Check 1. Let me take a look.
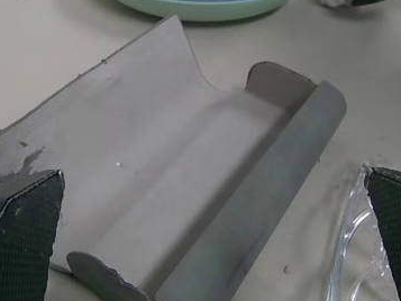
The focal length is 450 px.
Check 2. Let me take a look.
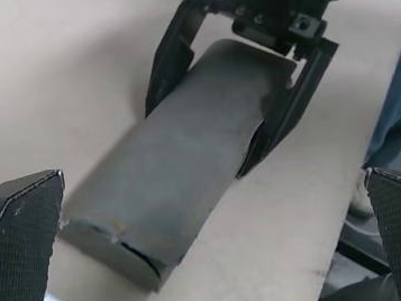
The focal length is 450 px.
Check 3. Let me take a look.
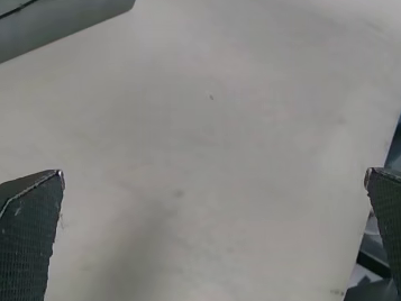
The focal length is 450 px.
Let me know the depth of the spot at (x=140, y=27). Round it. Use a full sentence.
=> In this image, the depth of the spot at (x=140, y=27) is roughly 28 centimetres.
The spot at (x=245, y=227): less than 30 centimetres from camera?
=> Yes
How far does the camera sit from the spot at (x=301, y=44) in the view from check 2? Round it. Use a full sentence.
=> The spot at (x=301, y=44) in the view from check 2 is at a depth of 23 centimetres.
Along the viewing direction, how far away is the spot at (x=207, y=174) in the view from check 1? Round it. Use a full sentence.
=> The depth of the spot at (x=207, y=174) in the view from check 1 is 22 centimetres.
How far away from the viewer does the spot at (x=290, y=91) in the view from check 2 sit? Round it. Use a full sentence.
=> Relative to the camera, the spot at (x=290, y=91) in the view from check 2 sits at a depth of 23 centimetres.
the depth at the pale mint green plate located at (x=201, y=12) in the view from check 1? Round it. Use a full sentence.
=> The range from the camera to the pale mint green plate located at (x=201, y=12) in the view from check 1 is 32 centimetres.
